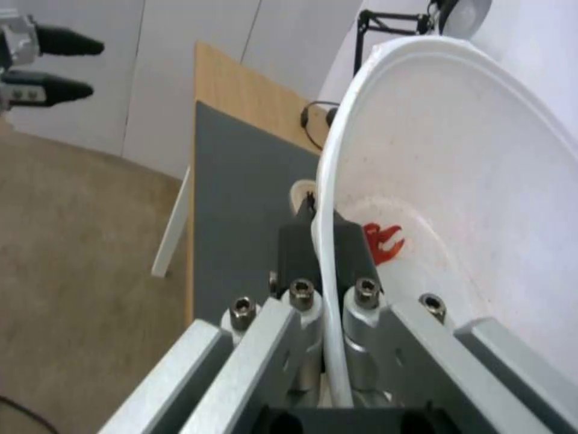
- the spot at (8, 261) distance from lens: 38.3in.
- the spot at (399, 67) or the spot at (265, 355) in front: The spot at (265, 355).
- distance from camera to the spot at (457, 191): 7.6in.
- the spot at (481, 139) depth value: 7.0in.
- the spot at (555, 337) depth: 6.8in.
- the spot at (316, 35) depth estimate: 51.0in.
